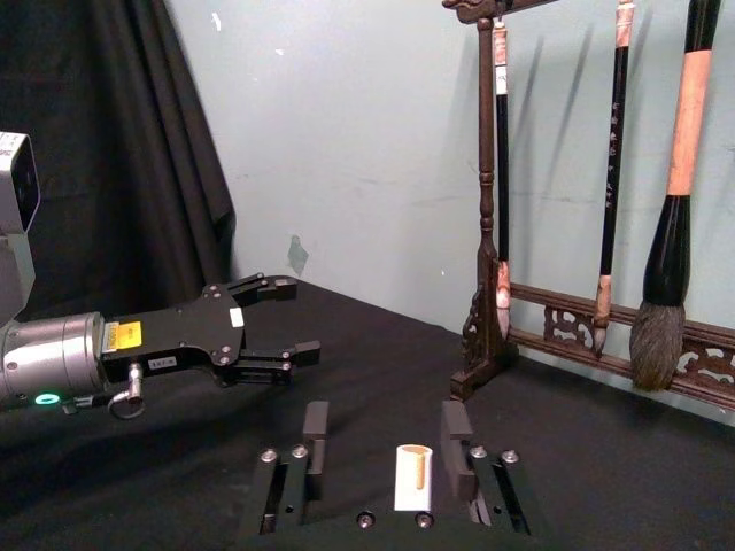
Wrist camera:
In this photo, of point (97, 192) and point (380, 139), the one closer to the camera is point (380, 139).
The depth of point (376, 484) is 0.348 m.
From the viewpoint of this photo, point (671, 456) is 0.337 m away.
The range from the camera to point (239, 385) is 0.499 m.
